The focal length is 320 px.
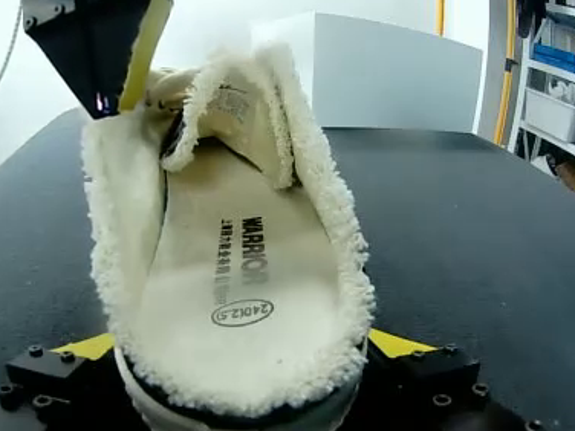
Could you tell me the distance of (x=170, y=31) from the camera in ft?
3.924

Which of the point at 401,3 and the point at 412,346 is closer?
the point at 412,346

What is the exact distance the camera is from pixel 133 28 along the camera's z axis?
68mm

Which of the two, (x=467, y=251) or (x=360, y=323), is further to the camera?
(x=467, y=251)

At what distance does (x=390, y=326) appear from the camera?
125 millimetres

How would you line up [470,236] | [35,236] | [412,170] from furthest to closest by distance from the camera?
[412,170], [470,236], [35,236]

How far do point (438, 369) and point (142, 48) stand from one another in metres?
0.115

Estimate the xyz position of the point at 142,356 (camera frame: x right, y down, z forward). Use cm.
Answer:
(-3.1, 3.1, 6.0)

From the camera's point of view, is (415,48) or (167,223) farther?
(415,48)

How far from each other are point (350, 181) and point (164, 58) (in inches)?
53.26

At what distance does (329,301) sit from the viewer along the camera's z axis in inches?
3.39

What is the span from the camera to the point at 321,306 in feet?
0.280

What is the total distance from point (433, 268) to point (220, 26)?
1455 millimetres

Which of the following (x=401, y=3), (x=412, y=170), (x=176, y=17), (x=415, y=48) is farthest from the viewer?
(x=401, y=3)

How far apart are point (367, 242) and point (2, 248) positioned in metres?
0.228

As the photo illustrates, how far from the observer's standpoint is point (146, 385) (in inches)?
2.29

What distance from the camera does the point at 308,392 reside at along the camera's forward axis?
0.056 m

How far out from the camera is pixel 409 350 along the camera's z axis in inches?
3.31

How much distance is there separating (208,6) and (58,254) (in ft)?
4.717

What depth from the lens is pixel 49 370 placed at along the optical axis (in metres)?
0.054

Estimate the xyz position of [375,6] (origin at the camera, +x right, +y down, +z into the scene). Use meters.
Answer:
(0.485, -1.067, 1.357)

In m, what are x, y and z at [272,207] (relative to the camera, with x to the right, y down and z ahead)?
(-0.007, -0.004, 0.148)

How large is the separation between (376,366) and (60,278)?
0.147 meters
